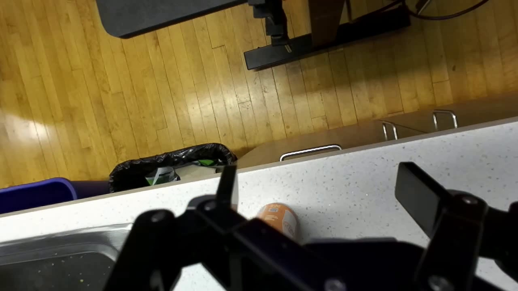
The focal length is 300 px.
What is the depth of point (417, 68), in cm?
110.9
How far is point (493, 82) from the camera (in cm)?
105.6
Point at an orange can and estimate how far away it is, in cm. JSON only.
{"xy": [276, 213], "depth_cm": 35.1}
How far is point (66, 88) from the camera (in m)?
1.380
